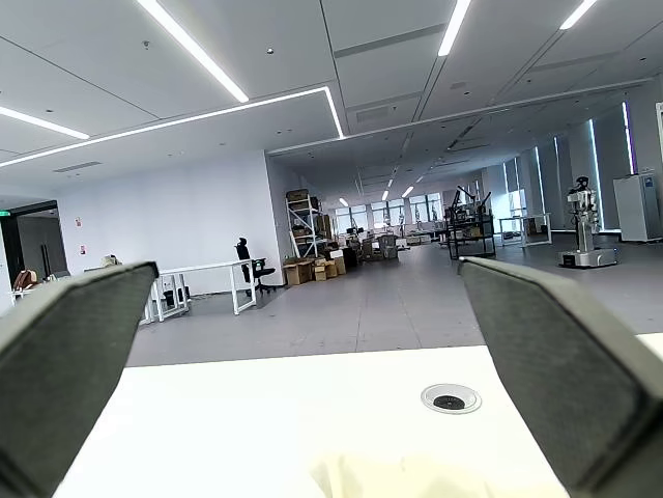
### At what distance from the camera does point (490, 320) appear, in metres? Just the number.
0.081

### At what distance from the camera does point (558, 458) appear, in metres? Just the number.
0.061

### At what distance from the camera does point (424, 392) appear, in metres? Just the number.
0.399

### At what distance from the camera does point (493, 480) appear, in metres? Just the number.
0.256

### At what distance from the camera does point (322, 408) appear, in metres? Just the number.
0.402

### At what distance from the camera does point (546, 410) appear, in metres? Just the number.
0.064

